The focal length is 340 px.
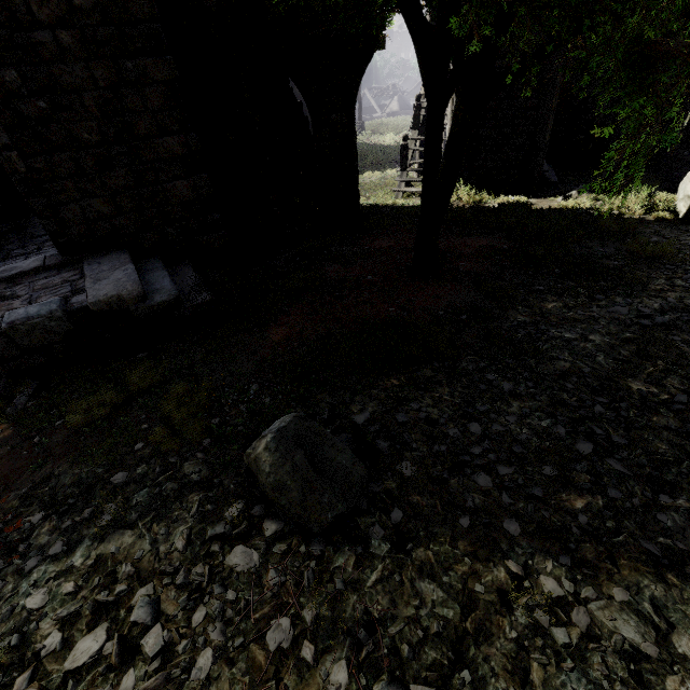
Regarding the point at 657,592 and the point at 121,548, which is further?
the point at 121,548

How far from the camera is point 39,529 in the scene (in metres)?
3.45

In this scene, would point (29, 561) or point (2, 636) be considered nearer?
point (2, 636)

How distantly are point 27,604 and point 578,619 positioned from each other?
4300 millimetres

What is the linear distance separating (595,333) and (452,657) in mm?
4884

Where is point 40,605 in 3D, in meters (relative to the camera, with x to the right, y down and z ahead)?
(-2.51, 2.14, 2.84)

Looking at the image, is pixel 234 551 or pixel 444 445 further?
pixel 444 445

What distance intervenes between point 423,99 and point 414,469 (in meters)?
17.7

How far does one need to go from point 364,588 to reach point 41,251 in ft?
31.3

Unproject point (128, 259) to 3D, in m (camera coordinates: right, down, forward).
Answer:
(-4.31, -1.71, 6.88)

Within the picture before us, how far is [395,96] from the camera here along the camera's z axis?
4750 centimetres

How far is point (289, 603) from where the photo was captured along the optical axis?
8.82ft

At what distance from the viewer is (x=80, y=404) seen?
4.86 meters

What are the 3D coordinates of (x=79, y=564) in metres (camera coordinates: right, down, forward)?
(-2.40, 1.98, 3.11)

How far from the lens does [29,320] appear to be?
210 inches

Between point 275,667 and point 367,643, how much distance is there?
650mm

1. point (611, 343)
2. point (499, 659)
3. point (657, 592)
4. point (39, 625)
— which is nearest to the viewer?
point (499, 659)

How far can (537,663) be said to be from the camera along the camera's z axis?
228cm

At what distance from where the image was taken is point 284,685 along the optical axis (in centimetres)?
229

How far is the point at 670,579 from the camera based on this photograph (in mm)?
2611

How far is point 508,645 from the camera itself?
2371mm

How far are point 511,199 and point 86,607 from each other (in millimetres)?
13303

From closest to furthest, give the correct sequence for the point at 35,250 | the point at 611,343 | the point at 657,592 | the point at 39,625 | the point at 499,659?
the point at 499,659
the point at 657,592
the point at 39,625
the point at 611,343
the point at 35,250
